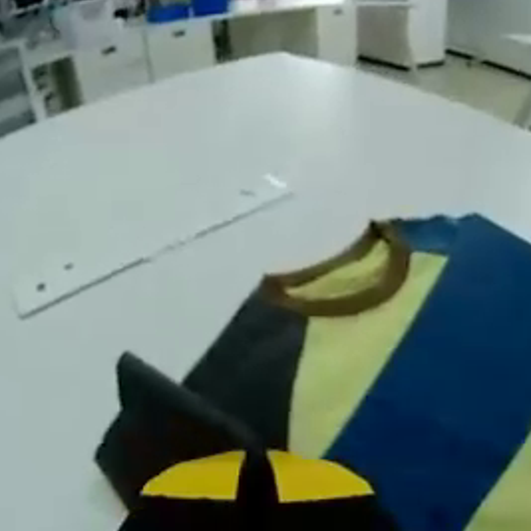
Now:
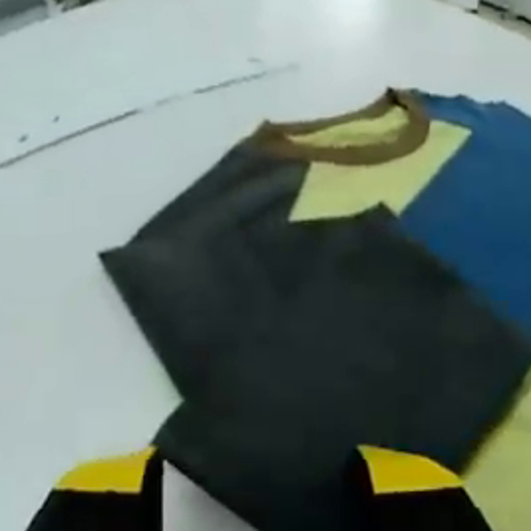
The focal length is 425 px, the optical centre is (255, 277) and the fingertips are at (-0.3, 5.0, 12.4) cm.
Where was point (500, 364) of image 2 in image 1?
[472, 484]
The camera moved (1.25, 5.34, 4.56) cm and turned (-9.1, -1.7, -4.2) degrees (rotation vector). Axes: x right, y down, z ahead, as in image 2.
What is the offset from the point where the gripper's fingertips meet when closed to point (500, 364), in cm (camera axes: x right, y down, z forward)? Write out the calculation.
In image 1: (472, 484)
Lens distortion: too large to triangulate
Depth ≈ 15.4 cm
Right of the camera ≈ 10.3 cm
Down from the camera ≈ 3.7 cm
From the fingertips = (right, down, depth) - fingertips = (10.3, 3.7, 15.4) - (-0.3, 5.0, 12.4) = (10.6, -1.3, 3.0) cm
Would the fingertips close on that exact spot? no
